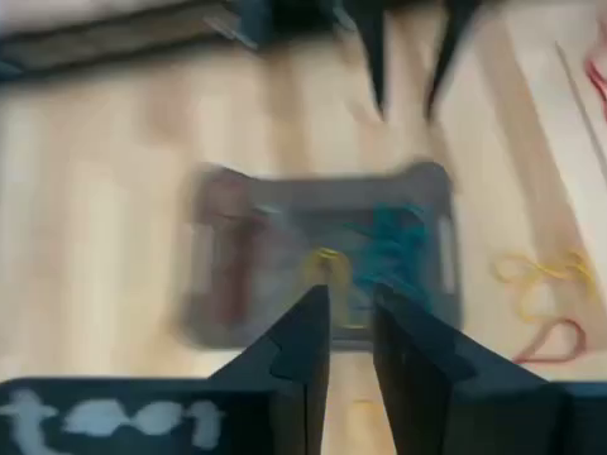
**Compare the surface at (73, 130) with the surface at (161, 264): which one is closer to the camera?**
The surface at (161, 264).

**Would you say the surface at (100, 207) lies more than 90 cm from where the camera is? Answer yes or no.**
No.

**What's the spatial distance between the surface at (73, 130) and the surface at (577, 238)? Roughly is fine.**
52 cm.

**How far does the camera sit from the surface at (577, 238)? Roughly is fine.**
35 cm.

